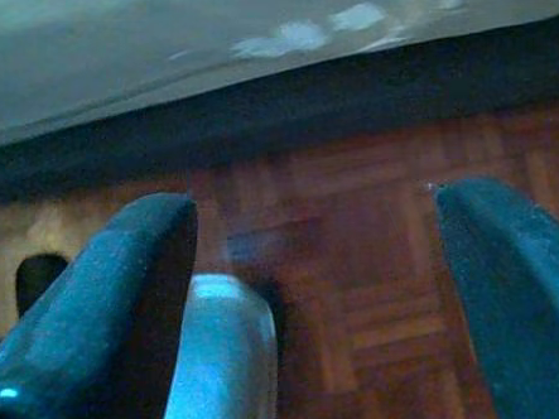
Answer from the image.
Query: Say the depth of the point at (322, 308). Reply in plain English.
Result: Around 67.6 centimeters.
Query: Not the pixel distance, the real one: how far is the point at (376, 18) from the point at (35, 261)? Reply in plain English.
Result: My estimate is 56.0 centimeters.
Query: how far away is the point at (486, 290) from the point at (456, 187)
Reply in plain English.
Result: Around 2.2 centimeters.
